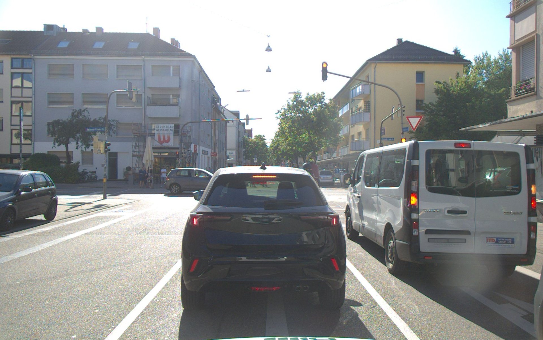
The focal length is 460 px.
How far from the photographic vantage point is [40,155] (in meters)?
40.1

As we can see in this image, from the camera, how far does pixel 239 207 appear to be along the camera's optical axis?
455 cm

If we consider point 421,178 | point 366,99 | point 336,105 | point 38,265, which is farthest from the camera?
point 336,105

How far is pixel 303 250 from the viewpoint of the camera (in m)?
4.48

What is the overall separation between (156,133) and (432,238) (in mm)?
40751

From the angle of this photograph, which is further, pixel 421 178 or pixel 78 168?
pixel 78 168

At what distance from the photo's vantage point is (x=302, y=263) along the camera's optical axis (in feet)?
14.9

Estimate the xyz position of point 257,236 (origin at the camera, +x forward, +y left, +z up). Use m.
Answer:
(4.51, 0.18, -0.65)

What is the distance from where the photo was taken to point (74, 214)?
612 inches

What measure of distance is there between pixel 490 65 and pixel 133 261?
164 ft

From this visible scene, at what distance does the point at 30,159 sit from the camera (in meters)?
47.9

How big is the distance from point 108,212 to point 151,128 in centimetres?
3167

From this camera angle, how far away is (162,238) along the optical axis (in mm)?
10017

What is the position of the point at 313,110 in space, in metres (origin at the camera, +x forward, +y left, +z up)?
(57.43, -4.76, 6.76)

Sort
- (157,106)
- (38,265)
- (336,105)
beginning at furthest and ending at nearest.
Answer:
(336,105), (157,106), (38,265)

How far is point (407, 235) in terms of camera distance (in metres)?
6.44

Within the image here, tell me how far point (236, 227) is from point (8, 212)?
9.23 m

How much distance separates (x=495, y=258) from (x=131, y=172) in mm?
43492

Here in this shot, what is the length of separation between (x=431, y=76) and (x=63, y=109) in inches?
1495

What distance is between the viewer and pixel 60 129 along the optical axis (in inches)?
1482

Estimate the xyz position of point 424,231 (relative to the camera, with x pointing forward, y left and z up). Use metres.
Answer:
(6.19, -2.02, -0.83)

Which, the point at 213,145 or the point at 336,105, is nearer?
the point at 213,145

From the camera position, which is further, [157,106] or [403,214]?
[157,106]
